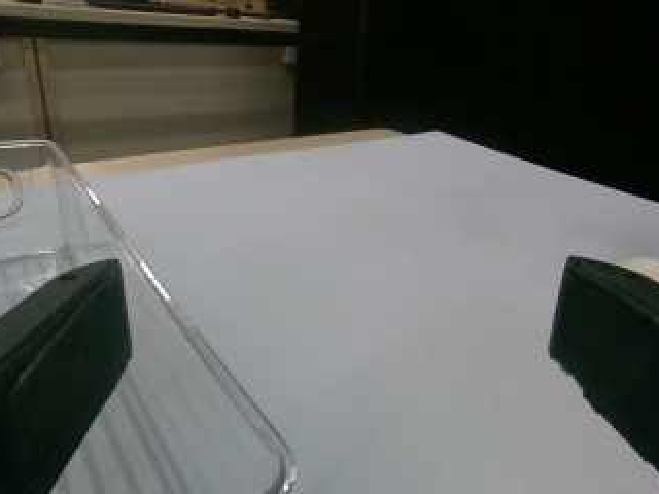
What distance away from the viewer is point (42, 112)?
127.1 centimetres

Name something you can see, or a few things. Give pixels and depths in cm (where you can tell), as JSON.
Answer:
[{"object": "ball", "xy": [655, 272]}, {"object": "bin", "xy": [13, 278], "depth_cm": 24.9}]

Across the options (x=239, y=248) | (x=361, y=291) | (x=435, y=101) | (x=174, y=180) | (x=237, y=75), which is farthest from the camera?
(x=237, y=75)

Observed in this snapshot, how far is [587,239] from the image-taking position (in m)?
0.417

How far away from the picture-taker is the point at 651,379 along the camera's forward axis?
0.066 metres

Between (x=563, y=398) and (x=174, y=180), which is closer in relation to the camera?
(x=563, y=398)

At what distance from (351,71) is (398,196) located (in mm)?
1114

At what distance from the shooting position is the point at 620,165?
85.2 centimetres

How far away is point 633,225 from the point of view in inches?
18.31

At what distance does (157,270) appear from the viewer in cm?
28.1

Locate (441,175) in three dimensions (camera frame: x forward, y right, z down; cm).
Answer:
(51.8, 12.6, -8.1)

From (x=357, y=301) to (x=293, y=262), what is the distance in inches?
2.24

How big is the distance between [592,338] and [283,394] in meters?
0.157

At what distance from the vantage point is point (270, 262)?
12.16 inches

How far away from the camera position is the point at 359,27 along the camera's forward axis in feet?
4.552

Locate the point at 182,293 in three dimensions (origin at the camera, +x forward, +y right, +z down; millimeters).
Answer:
(264, -89, 28)

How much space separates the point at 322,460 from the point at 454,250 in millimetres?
225

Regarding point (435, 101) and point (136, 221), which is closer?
point (136, 221)
